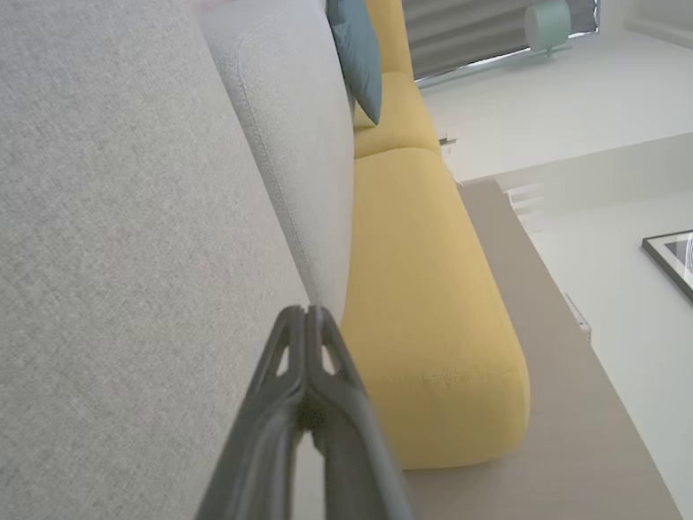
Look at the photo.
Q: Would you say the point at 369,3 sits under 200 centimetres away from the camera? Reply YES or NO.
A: NO.
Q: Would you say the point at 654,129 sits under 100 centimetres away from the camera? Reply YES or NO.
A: NO.
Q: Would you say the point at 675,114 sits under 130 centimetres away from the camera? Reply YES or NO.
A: NO.
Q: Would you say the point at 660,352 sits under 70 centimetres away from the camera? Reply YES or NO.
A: NO.
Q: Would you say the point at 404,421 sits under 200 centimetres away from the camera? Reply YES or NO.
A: YES.
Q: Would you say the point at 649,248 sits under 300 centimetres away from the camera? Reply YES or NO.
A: YES.
